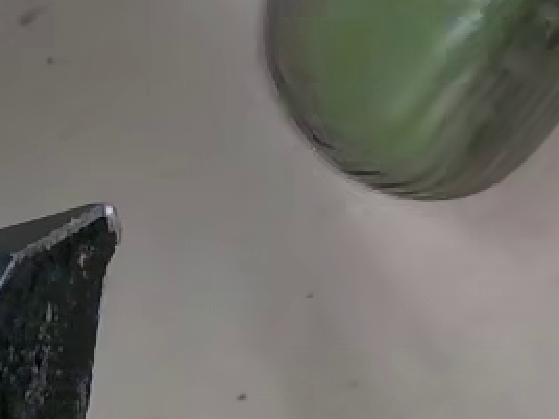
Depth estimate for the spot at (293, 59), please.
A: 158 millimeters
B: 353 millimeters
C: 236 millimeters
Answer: A
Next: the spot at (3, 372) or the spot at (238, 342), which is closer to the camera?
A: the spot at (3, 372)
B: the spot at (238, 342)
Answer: A
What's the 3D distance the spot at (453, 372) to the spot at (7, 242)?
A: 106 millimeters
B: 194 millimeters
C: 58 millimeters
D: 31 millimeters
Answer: A
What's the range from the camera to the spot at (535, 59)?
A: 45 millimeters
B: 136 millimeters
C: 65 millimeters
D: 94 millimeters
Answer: B
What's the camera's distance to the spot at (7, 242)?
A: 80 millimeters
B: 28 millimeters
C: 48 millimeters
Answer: A
